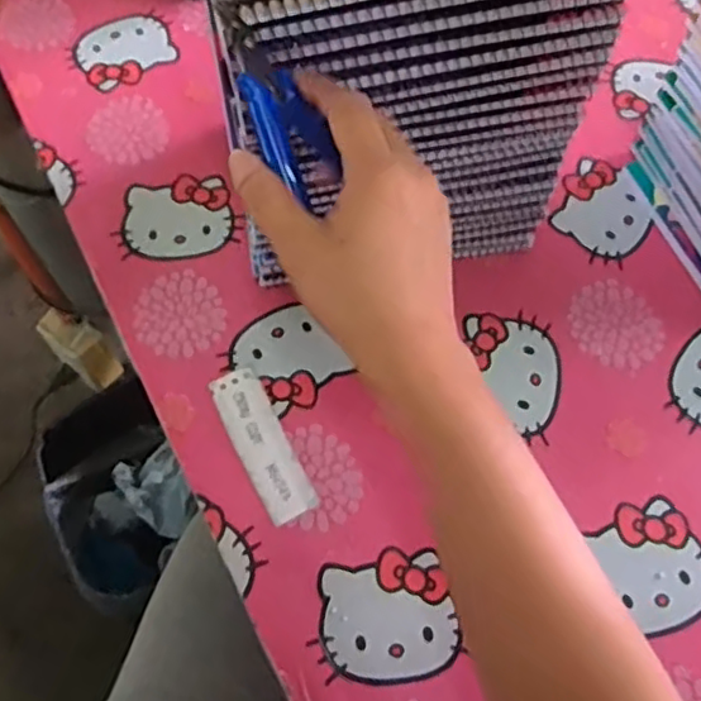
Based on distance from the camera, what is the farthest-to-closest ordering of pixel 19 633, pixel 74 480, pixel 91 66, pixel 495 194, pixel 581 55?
1. pixel 19 633
2. pixel 74 480
3. pixel 91 66
4. pixel 495 194
5. pixel 581 55

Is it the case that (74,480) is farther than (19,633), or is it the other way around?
(19,633)

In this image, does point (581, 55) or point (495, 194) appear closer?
point (581, 55)

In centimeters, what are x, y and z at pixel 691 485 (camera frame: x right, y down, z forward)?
(21.5, 8.5, 46.4)

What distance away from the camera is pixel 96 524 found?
110.9 centimetres

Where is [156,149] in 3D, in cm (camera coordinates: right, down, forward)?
(-14.9, -15.5, 58.9)

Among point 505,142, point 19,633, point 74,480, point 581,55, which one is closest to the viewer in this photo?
point 581,55

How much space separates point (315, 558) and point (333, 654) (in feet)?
0.181

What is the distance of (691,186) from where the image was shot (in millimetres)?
524

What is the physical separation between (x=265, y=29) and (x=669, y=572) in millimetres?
370

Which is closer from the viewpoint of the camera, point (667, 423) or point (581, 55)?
point (581, 55)

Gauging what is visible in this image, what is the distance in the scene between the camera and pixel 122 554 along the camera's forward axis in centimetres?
106.8

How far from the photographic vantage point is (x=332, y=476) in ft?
1.555

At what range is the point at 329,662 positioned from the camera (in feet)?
1.391

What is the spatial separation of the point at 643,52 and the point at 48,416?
85.4cm

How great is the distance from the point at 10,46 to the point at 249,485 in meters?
0.427

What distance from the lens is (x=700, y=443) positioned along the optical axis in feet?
1.557

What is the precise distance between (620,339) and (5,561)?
1.085m

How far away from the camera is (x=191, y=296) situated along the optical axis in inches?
21.03

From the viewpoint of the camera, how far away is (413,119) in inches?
15.91

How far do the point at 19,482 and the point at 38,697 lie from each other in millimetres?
340

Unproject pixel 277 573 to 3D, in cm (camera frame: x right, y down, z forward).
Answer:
(-4.3, 13.3, 44.7)

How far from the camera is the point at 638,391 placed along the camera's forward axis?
490 mm
